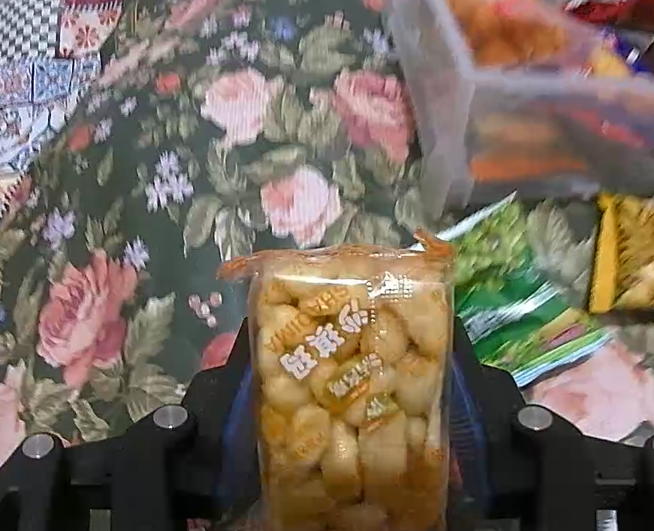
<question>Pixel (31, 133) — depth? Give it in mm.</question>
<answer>It's roughly 552 mm from the lens.</answer>
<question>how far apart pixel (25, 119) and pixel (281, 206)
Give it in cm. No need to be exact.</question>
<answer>It comes to 59 cm.</answer>
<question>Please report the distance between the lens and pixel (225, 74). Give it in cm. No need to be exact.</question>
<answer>That's 22 cm.</answer>
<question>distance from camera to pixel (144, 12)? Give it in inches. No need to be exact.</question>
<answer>Approximately 18 in.</answer>
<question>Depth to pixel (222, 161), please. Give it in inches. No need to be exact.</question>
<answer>Pixel (222, 161) sits about 8 in away.</answer>
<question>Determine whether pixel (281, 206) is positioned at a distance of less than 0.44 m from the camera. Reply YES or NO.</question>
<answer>YES</answer>
